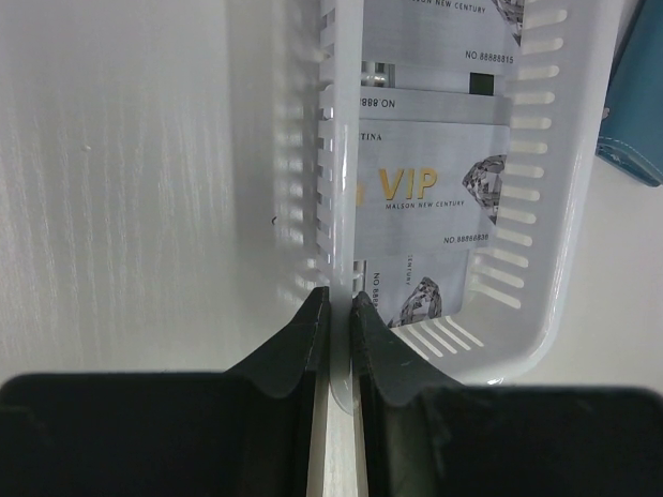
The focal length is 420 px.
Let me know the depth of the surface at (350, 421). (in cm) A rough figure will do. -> 20 cm
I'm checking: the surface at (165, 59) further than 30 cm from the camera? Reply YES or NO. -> NO
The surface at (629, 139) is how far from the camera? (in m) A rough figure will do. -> 0.20 m
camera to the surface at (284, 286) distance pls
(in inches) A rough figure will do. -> 6 in
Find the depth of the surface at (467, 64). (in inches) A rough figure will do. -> 6 in
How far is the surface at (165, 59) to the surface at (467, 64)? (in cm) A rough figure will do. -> 11 cm
